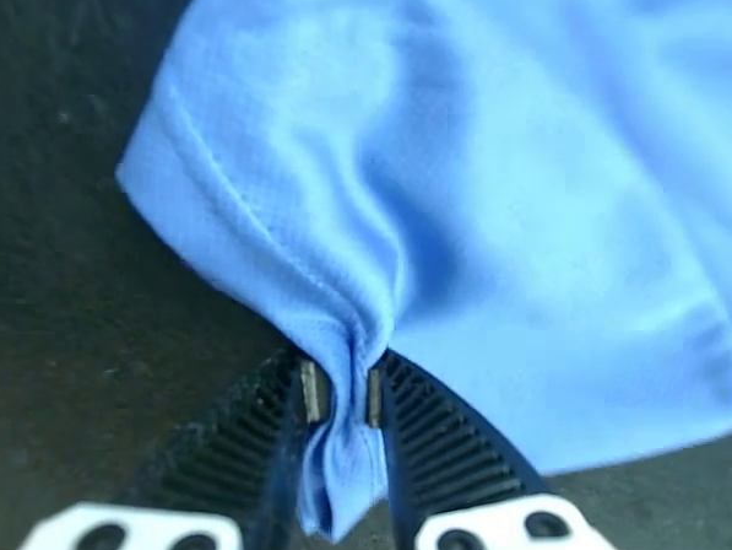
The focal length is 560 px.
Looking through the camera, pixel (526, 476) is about 8.8 centimeters away.
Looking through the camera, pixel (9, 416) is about 14.0 centimeters away.
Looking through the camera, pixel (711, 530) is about 16.7 centimeters away.
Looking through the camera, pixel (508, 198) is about 12.3 centimeters away.
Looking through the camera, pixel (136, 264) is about 12.8 centimeters away.
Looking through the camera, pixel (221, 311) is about 13.4 centimeters away.
